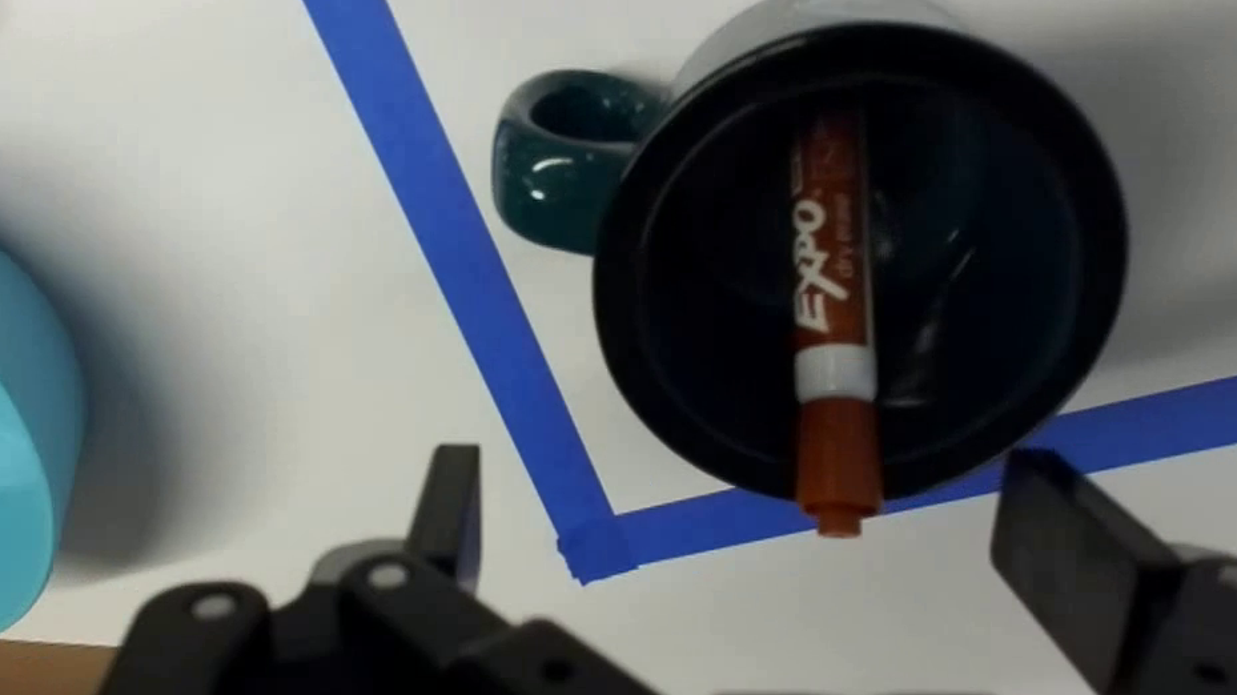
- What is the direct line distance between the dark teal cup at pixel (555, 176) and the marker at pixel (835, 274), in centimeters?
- 6.6 centimeters
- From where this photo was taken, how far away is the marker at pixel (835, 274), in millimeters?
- 216 millimeters
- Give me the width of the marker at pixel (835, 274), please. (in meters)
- 0.017 meters
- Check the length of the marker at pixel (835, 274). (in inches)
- 3.9 inches
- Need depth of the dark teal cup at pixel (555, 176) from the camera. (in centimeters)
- 21.1 centimeters
